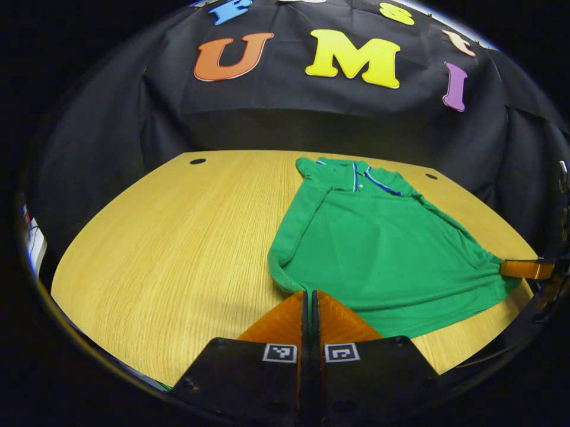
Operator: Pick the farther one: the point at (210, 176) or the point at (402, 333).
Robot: The point at (210, 176)
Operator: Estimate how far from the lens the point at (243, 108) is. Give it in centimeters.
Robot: ~55.0 cm
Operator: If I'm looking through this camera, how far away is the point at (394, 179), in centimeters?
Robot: ~43.8 cm
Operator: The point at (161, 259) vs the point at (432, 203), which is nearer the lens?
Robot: The point at (161, 259)
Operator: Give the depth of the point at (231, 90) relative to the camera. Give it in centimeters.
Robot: ~51.0 cm
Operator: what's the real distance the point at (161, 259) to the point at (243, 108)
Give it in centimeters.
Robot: ~58.5 cm
